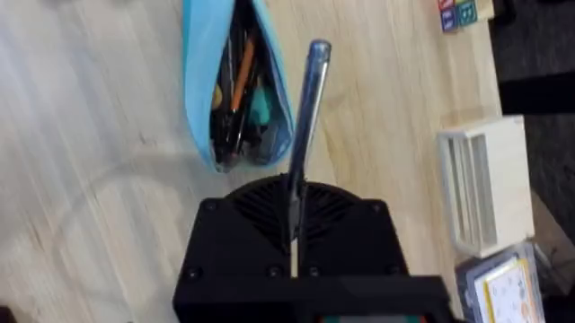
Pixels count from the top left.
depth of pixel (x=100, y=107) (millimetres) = 342
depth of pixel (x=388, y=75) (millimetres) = 457
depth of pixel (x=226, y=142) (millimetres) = 352
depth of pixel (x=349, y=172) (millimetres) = 449
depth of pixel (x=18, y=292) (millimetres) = 331
